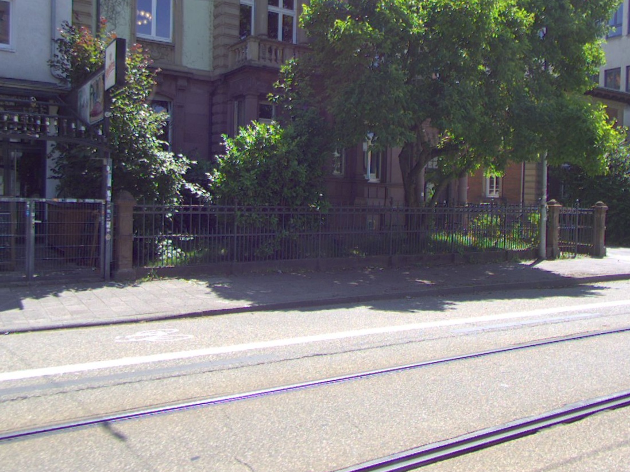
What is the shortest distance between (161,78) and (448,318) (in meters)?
12.0

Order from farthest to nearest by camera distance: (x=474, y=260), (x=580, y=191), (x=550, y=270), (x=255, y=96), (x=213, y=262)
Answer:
(x=580, y=191) → (x=255, y=96) → (x=474, y=260) → (x=550, y=270) → (x=213, y=262)

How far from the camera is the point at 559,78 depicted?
51.0ft

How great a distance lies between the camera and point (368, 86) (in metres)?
11.6

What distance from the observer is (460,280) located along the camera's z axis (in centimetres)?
1199

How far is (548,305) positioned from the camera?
9.32 meters

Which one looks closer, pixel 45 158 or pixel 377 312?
pixel 377 312

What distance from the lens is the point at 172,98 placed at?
16.7 metres

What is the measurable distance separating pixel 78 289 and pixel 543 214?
1402cm

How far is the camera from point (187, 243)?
14.0m

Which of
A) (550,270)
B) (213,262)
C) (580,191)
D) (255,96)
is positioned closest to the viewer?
(213,262)

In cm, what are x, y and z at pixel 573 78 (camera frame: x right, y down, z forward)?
(697, -413, 1577)

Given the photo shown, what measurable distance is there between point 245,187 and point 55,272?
4.01m

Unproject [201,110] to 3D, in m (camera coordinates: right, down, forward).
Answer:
(-3.58, -3.77, 17.35)

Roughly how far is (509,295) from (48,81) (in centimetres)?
1237

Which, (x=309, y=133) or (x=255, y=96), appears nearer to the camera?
(x=309, y=133)

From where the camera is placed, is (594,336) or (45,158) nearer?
(594,336)

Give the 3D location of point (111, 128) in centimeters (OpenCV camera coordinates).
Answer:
(-393, -199, 1057)

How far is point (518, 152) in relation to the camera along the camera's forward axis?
14.5 metres

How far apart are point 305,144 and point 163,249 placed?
12.6 ft

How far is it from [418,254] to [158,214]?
6.61 meters

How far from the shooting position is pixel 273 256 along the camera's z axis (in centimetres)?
1284

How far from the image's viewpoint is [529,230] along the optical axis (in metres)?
18.1
